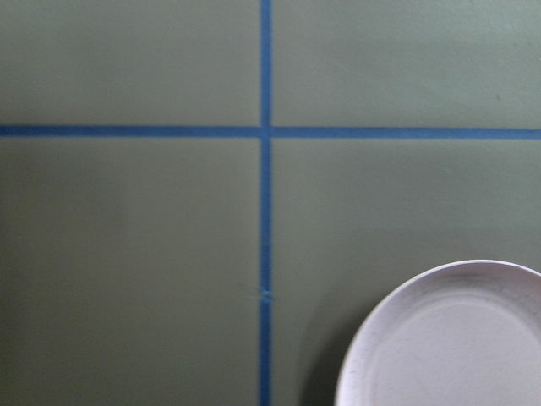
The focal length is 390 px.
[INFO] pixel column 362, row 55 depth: 34.0 cm
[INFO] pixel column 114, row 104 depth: 32.2 cm
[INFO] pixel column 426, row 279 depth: 31.6 cm
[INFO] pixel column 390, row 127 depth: 33.9 cm
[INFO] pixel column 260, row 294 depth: 32.4 cm
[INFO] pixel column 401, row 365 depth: 32.5 cm
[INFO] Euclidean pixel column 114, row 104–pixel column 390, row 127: 23.3 cm
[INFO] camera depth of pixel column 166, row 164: 32.3 cm
